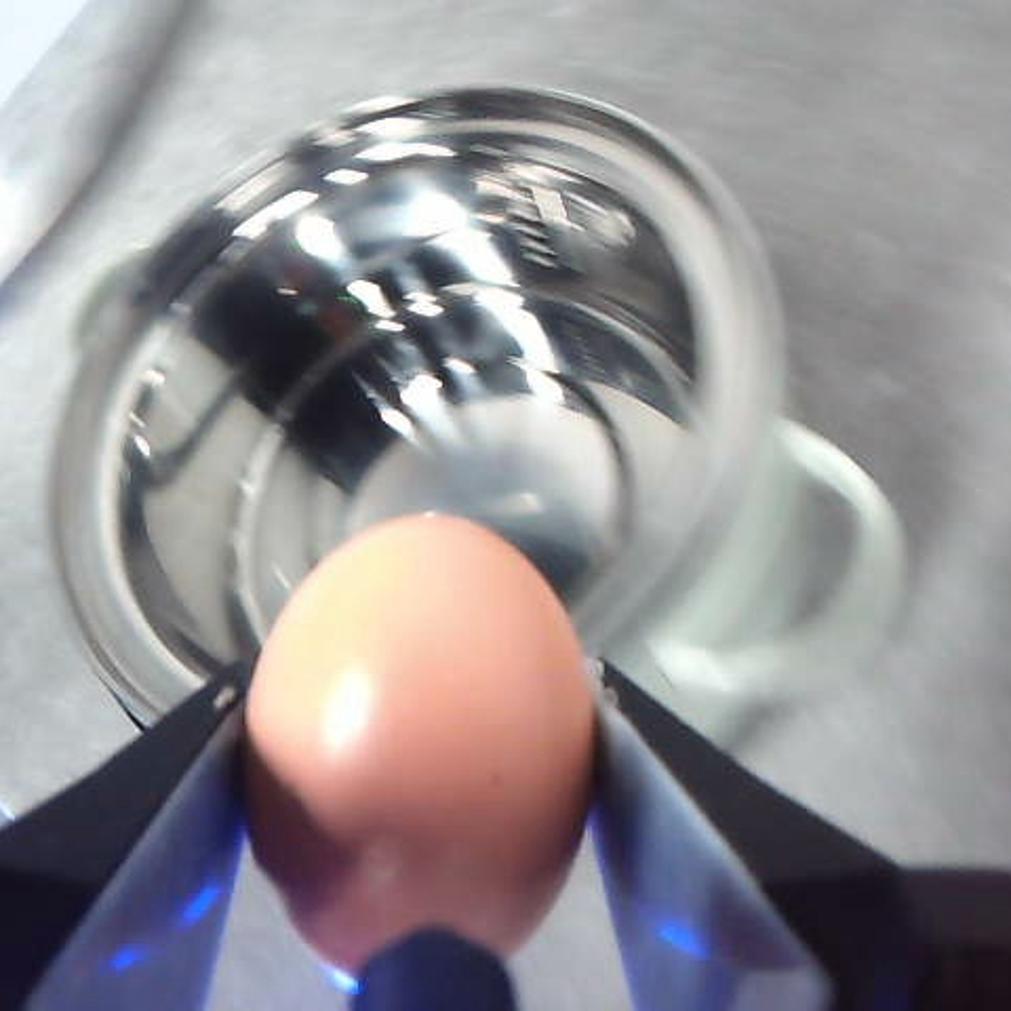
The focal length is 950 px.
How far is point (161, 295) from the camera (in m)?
0.353
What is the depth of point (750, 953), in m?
0.079
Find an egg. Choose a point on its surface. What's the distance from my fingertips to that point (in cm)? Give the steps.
Where the fingertips would meet: pixel (418, 685), depth ≈ 13.4 cm
Egg: pixel (418, 767), depth ≈ 9.7 cm
Forward = object depth − fingertip depth = 9.7 − 13.4 = -3.7 cm
Right of the fingertips ≈ 0.0 cm
Down from the fingertips ≈ 0.1 cm
Total distance = √(forward² + right² + down²) = √((-3.7)² + 0.0² + 0.1²) = 3.7 cm
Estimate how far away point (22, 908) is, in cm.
6.4
